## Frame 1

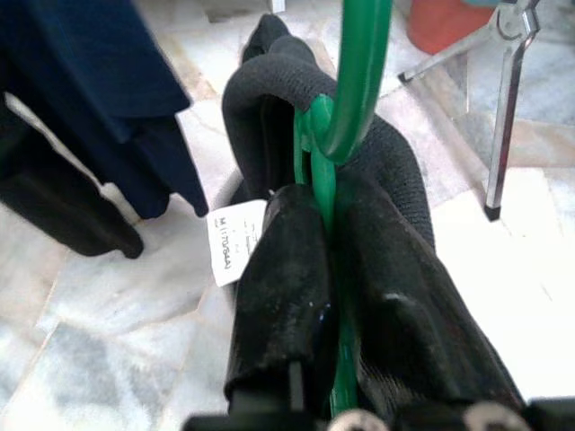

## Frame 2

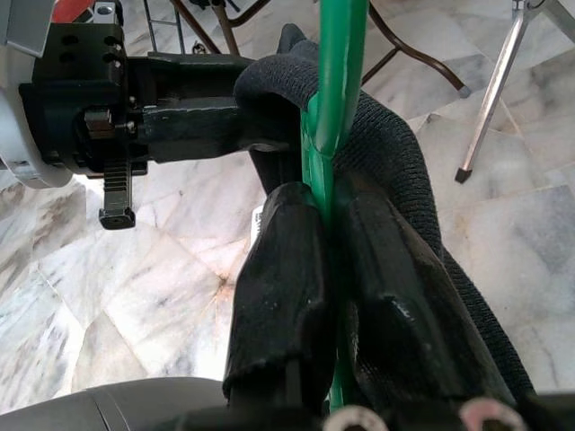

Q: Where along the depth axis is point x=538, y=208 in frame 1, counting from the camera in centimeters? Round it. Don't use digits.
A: eighty-one centimetres
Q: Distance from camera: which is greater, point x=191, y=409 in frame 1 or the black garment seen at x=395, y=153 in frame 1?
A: point x=191, y=409 in frame 1
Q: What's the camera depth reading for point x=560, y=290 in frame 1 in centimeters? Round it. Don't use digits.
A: seventy-three centimetres
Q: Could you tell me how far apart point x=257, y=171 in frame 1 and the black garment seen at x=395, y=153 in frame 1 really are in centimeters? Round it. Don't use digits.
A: seven centimetres
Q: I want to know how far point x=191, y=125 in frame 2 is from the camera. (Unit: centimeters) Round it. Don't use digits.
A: fourteen centimetres
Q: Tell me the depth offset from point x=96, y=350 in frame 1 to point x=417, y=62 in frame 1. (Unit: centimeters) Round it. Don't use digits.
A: thirty-one centimetres
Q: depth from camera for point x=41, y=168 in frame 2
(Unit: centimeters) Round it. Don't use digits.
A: fourteen centimetres
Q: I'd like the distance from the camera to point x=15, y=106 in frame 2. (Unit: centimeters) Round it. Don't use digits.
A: twelve centimetres
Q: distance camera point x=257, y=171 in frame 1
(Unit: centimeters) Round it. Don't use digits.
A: seventeen centimetres
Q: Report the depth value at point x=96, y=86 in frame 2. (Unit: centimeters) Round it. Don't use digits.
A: twelve centimetres
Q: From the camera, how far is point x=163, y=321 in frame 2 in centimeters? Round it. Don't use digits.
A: one hundred eleven centimetres
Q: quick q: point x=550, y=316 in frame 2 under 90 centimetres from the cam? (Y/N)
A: Y
